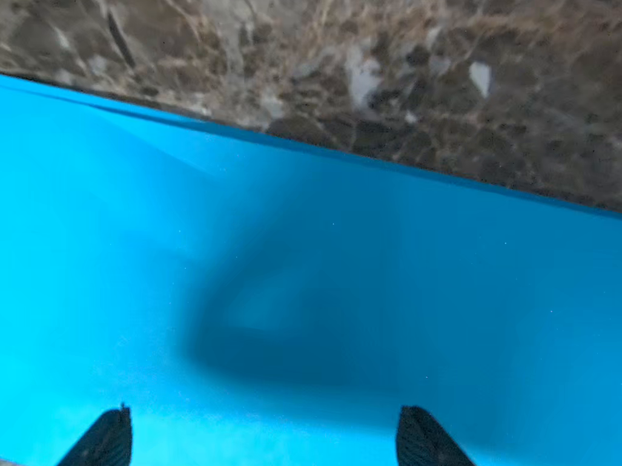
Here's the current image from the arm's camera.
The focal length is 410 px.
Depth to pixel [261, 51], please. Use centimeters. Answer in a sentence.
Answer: The estimated depth of pixel [261, 51] from the camera is 10.9 centimeters.
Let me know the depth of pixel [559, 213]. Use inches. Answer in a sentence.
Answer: Along the camera's viewing axis, pixel [559, 213] is 4.7 inches out.
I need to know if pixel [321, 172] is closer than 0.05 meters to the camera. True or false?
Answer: false
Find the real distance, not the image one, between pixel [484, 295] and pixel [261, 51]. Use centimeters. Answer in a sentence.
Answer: The direct distance between pixel [484, 295] and pixel [261, 51] works out to 8.7 centimeters.
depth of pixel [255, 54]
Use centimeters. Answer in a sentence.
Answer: The camera sees pixel [255, 54] at a depth of 10.9 centimeters.
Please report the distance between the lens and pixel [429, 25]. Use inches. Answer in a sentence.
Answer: The depth of pixel [429, 25] is 4.3 inches.
